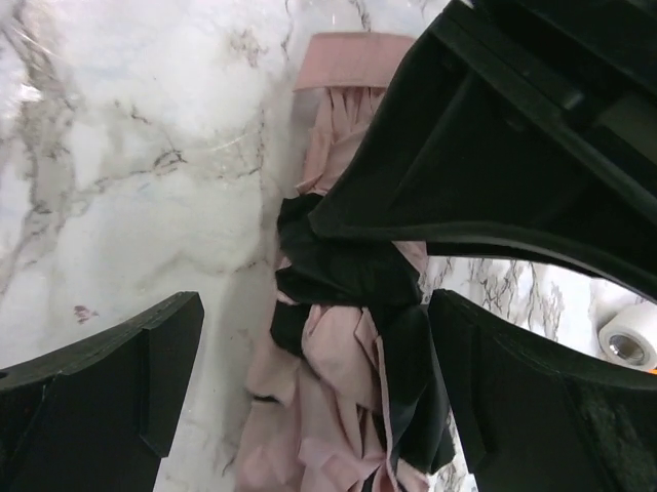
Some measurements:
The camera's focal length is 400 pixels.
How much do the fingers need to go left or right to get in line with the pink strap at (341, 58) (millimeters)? Around 11 mm right.
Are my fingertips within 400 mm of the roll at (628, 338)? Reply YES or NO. YES.
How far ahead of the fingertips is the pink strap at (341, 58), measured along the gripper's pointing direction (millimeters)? Close to 91 mm.
